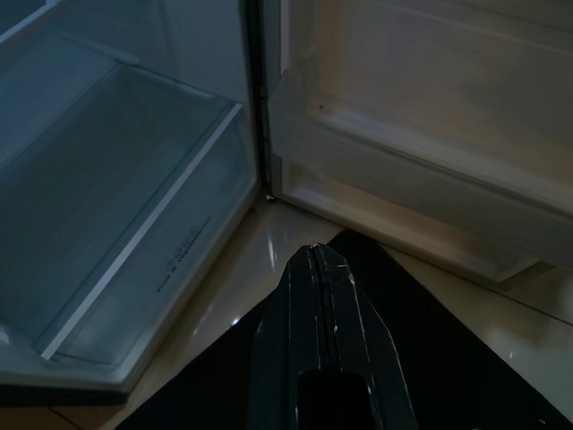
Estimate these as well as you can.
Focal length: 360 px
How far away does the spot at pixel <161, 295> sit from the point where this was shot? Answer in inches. approx. 23.0 in
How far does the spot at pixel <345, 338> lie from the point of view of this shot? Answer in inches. approx. 2.7 in
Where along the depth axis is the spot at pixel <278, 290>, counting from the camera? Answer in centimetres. approx. 8.5 cm
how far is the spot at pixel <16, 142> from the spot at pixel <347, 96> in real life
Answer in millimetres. approx. 483 mm
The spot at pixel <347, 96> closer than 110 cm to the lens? yes
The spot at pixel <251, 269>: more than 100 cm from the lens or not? no
